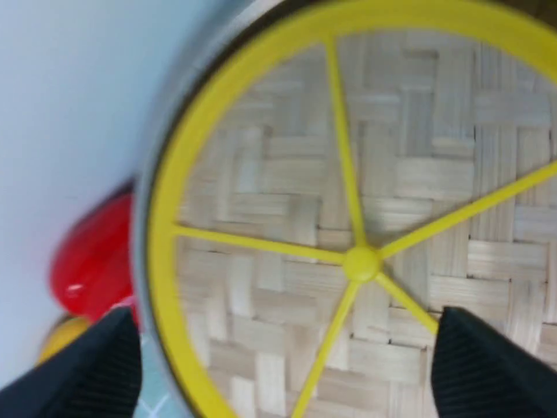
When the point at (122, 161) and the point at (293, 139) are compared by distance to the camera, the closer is the point at (293, 139).
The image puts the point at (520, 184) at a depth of 20 centimeters.
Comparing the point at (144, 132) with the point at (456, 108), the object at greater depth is the point at (144, 132).
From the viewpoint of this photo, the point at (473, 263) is 20 centimeters away.
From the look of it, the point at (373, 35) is 22 centimeters from the camera.
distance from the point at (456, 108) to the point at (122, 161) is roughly 20 centimeters
